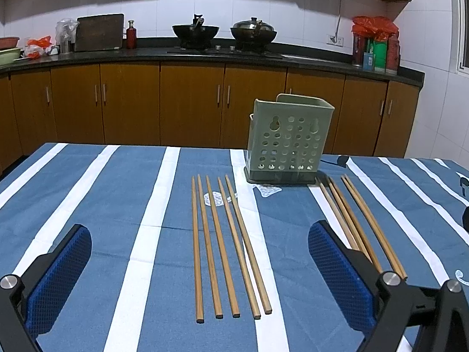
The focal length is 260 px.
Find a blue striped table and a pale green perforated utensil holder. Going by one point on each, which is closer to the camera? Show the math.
Blue striped table: at (99, 214), depth ≈ 34.1 cm
Pale green perforated utensil holder: at (290, 139), depth ≈ 40.6 cm
Comparison: 34.1 < 40.6
Closer to the camera: blue striped table
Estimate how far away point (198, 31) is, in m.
1.539
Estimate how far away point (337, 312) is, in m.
0.200
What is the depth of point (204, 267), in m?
0.269
